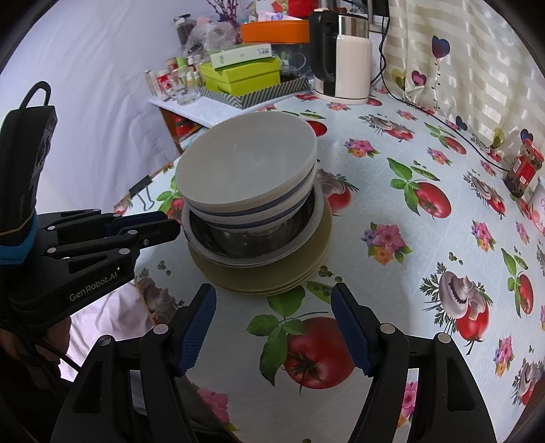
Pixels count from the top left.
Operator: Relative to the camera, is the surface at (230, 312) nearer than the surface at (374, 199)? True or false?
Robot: true
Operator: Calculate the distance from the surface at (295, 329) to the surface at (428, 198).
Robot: ~24.6 cm
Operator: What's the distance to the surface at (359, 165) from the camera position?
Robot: ~27.7 cm
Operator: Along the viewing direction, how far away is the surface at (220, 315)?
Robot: ~18.6 cm
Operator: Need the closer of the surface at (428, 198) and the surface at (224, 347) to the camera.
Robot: the surface at (224, 347)
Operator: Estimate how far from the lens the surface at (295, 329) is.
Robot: ~17.2 cm
